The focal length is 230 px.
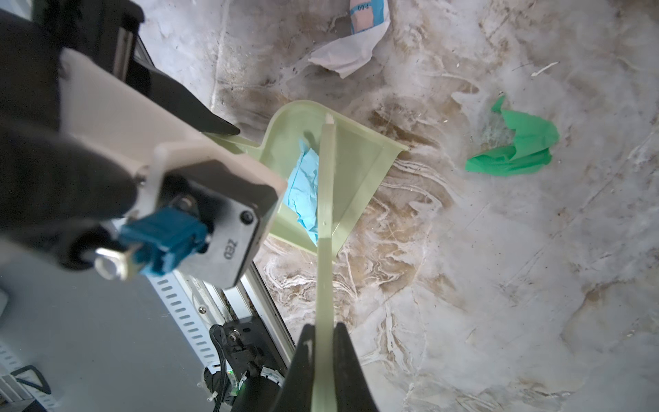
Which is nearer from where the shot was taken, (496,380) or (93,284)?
(496,380)

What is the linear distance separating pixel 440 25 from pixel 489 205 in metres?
0.152

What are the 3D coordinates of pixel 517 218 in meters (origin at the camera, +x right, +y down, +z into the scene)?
(0.183, 0.012, 0.219)

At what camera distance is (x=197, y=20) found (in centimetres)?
20.1

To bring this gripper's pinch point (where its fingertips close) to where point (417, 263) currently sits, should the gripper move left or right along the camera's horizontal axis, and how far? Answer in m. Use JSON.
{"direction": "right", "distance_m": 0.100}

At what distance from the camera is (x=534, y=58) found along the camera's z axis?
18.1 centimetres

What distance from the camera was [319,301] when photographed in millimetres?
93

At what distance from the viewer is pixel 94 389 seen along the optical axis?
0.382 metres

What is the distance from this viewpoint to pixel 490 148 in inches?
8.03

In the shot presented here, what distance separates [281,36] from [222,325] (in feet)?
1.023

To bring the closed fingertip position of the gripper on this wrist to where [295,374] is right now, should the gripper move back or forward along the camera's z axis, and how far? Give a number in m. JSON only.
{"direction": "back", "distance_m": 0.027}

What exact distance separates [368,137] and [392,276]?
0.142 m

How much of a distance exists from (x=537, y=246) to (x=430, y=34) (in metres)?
0.210

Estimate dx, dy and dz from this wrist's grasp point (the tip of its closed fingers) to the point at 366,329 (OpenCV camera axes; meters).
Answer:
(0.052, 0.090, 0.185)

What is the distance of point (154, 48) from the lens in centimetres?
21.3

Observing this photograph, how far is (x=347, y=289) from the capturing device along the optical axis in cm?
26.6

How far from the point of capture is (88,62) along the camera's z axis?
0.285 ft

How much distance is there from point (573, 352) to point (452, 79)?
1.013 feet

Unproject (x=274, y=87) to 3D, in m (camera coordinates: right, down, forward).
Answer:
(-0.045, -0.100, 0.210)

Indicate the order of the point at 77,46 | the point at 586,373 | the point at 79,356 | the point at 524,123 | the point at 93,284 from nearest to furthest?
the point at 77,46 < the point at 524,123 < the point at 586,373 < the point at 93,284 < the point at 79,356

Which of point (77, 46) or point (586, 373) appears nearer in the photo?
point (77, 46)

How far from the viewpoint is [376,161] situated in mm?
216

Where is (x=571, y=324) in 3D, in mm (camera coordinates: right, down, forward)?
(263, 120, 245)

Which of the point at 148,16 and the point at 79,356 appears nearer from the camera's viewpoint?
the point at 148,16

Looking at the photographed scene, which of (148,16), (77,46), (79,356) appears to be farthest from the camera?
(79,356)

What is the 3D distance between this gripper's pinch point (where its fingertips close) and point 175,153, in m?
0.083

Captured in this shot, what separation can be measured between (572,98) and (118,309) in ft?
1.791
